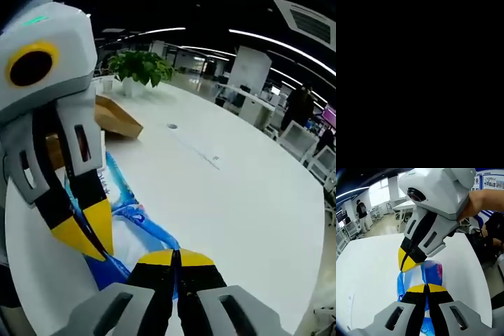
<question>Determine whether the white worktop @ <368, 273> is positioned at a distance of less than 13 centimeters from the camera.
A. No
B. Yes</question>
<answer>A</answer>
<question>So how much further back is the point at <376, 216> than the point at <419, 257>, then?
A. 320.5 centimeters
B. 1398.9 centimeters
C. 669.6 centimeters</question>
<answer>A</answer>
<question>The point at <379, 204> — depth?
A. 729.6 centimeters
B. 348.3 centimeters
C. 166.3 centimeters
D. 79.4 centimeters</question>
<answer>B</answer>
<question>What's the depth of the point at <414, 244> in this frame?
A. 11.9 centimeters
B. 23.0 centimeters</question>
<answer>A</answer>
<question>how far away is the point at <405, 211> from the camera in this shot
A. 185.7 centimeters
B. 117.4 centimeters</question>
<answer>A</answer>
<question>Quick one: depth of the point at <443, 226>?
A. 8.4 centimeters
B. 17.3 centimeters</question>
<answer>A</answer>
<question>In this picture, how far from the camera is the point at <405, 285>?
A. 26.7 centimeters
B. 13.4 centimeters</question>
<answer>B</answer>
